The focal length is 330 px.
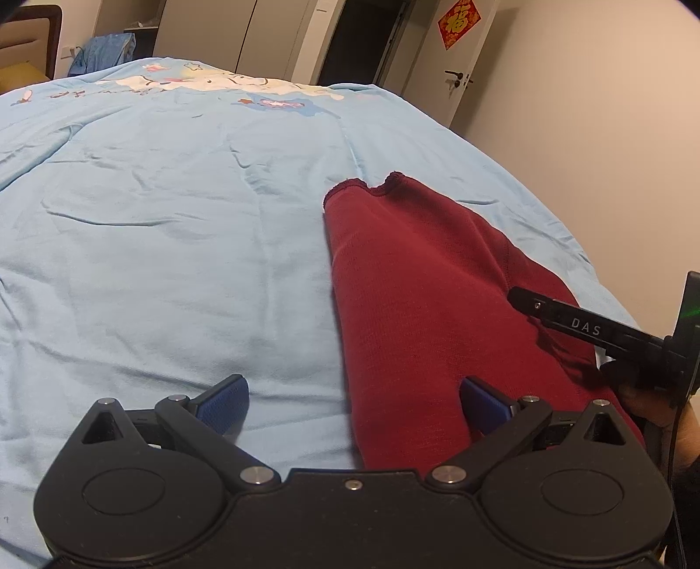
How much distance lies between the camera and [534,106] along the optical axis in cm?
163.7

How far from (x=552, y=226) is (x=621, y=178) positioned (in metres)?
1.204

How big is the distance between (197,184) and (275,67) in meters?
2.722

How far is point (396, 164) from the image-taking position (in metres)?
0.483

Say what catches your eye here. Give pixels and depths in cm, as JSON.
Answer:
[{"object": "red garment", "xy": [421, 307], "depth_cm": 16.2}, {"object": "blue bed", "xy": [152, 228], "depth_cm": 20.7}]

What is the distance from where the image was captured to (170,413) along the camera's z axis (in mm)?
79

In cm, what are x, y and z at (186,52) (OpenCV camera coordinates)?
(-142.4, -208.3, 188.6)

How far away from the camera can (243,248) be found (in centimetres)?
22.2

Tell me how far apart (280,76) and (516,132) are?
6.356 feet

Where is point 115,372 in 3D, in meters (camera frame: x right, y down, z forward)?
(-0.116, 0.035, 0.125)

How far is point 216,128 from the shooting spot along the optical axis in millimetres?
416

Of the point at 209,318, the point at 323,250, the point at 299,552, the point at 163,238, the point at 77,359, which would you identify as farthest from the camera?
the point at 323,250

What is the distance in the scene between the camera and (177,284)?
17.8 centimetres

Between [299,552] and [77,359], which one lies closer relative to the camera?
[299,552]

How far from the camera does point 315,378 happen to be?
0.541 ft

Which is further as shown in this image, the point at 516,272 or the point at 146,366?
the point at 516,272

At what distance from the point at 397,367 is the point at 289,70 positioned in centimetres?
294.3

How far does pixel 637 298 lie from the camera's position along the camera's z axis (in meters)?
1.057
